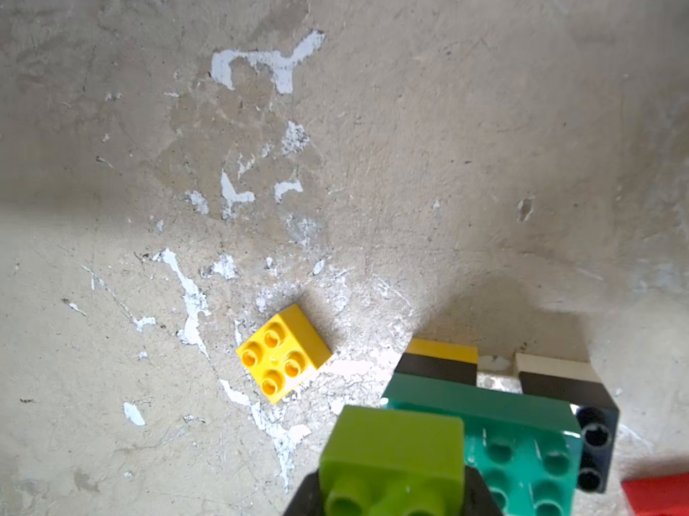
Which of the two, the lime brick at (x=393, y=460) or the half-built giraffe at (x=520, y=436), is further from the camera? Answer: half-built giraffe
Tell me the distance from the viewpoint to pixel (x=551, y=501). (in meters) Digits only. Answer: 0.103
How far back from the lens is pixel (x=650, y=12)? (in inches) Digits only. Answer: 5.1
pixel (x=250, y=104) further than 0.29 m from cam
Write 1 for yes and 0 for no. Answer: 0
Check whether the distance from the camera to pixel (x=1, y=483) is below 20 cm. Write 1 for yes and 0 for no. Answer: 0
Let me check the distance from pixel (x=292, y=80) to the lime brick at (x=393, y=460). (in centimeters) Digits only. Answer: 16.2
